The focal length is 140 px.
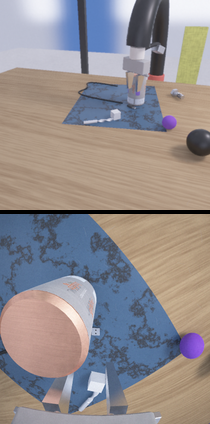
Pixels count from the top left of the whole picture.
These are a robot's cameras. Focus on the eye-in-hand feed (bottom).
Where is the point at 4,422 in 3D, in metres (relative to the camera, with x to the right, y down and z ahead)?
(-0.382, 0.403, 0.358)

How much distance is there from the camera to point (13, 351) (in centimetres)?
8.6

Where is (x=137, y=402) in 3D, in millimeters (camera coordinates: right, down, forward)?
(74, 188, 282)

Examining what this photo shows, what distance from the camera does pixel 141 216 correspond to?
0.515 feet

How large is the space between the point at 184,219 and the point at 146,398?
343 millimetres

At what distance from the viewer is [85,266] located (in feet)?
0.596

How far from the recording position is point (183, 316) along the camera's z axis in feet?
0.686

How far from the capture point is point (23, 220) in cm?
15.1

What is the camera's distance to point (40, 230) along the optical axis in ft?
0.525

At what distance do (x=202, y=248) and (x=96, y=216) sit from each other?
0.163 metres

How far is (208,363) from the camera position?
0.819ft

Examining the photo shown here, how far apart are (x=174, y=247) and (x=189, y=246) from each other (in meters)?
0.028

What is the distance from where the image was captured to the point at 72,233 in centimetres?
16.4

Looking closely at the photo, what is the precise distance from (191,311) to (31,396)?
0.374 meters
